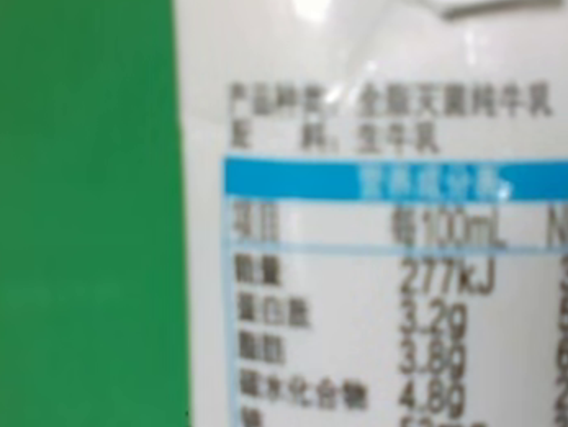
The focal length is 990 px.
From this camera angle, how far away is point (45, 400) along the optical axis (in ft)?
1.29

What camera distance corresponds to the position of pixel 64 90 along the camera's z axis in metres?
0.47

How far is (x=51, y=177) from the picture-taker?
0.45m

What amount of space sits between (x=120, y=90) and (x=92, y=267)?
3.53 inches

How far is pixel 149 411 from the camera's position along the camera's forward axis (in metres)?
0.39

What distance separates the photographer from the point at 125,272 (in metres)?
0.42

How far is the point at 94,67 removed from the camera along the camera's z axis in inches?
18.59

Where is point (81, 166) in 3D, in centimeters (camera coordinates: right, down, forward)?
(-8.9, -2.1, 44.7)

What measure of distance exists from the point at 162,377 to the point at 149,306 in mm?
31

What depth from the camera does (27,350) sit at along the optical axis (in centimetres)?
40.6

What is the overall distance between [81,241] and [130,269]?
2.7cm

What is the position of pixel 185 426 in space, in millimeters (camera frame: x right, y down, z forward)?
(-37, 81, 382)

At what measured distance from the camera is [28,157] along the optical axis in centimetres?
45.3

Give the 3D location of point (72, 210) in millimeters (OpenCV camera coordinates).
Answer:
(-90, -1, 436)

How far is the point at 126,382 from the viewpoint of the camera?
1.290 feet
